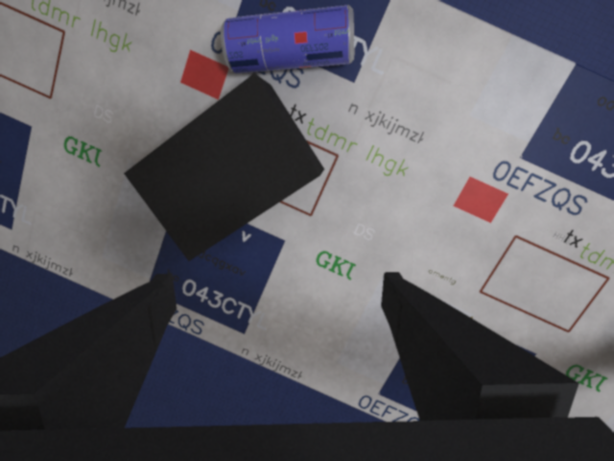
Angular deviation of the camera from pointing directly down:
16°
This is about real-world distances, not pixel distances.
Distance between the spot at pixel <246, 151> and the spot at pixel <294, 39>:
119 mm
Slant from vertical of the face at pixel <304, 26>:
78°
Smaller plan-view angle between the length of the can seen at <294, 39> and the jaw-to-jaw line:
4°
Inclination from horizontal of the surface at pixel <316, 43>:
24°
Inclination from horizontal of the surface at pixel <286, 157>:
0°
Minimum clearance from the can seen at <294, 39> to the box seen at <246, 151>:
11 mm
